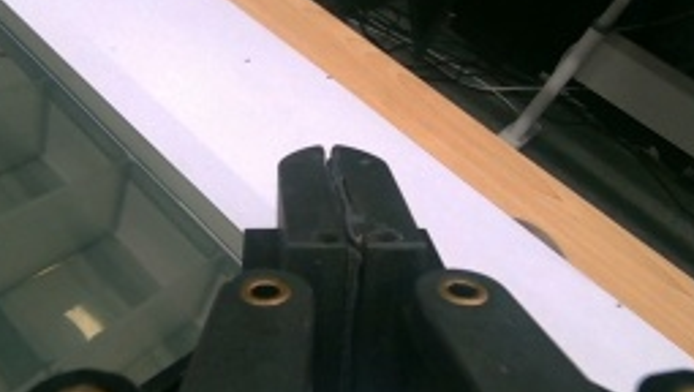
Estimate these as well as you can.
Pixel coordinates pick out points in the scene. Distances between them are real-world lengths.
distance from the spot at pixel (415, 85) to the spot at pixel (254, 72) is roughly 14 cm
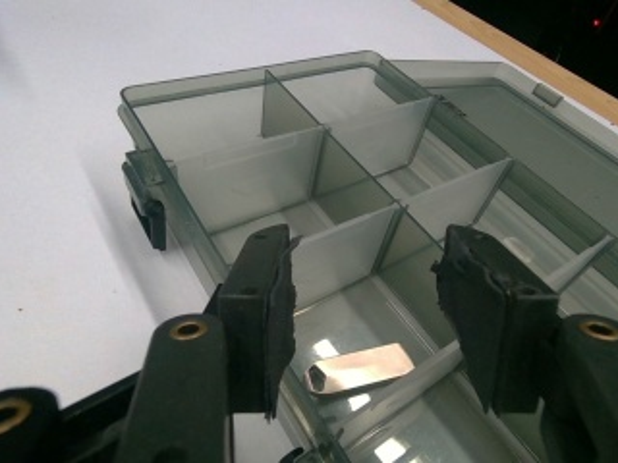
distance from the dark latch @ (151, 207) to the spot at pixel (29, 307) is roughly 5 cm
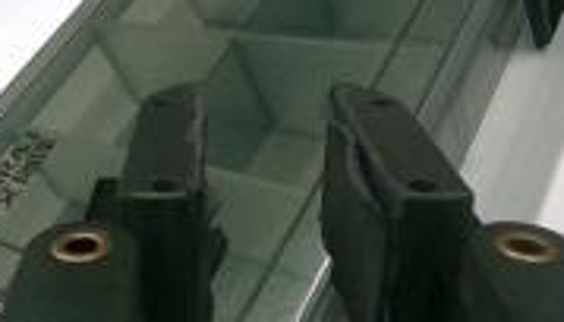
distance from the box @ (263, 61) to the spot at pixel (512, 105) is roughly 8 cm
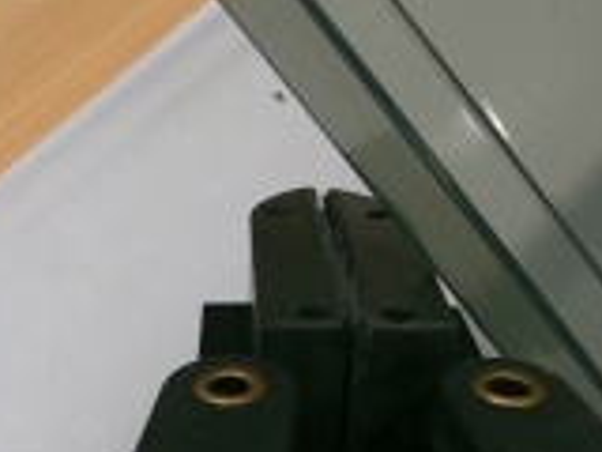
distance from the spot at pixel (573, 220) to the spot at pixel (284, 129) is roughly 6 cm
